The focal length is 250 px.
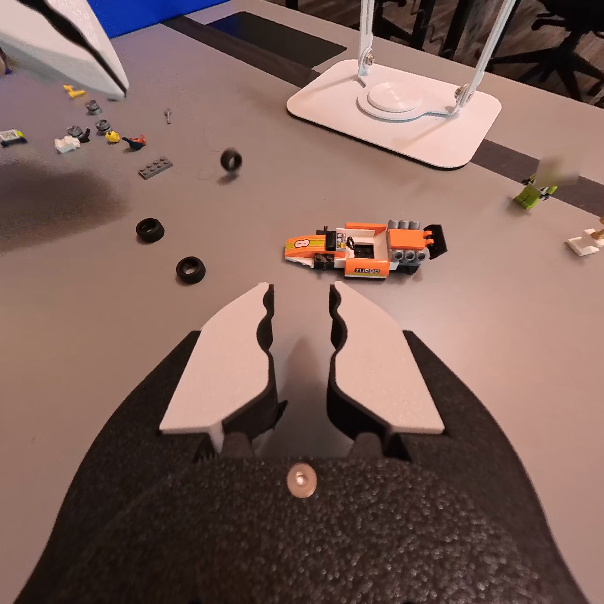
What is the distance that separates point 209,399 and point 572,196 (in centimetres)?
34.9

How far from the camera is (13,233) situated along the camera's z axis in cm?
23.0

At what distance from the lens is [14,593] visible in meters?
0.122

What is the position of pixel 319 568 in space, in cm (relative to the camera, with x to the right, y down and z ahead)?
(0.3, 4.1, 3.9)

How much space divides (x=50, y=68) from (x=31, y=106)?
297mm

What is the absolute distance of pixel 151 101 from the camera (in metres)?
0.334

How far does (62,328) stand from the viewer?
18.6 centimetres

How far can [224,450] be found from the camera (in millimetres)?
57

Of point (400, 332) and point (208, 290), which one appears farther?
point (208, 290)

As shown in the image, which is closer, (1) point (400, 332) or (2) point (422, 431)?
(2) point (422, 431)

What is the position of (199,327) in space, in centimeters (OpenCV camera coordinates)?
(-7.5, 1.9, 18.5)

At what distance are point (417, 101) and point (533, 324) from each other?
279mm

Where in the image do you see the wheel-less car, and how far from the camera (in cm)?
[362, 250], 21.2 cm

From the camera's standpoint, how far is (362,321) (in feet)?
0.324

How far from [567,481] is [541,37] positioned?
338.8 centimetres

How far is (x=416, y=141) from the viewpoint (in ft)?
0.904

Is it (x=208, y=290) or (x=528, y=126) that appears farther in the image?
(x=528, y=126)

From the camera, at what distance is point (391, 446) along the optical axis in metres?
0.064
